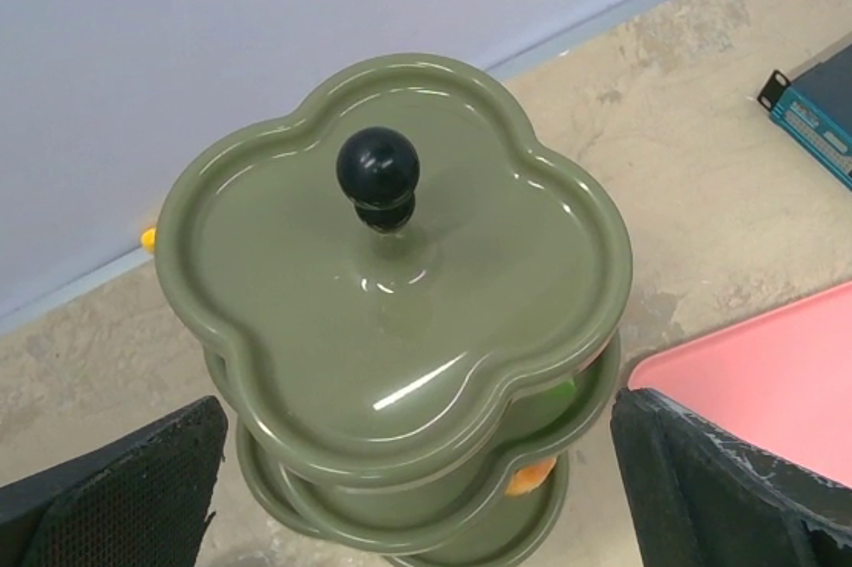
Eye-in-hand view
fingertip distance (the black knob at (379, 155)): 10.8 centimetres
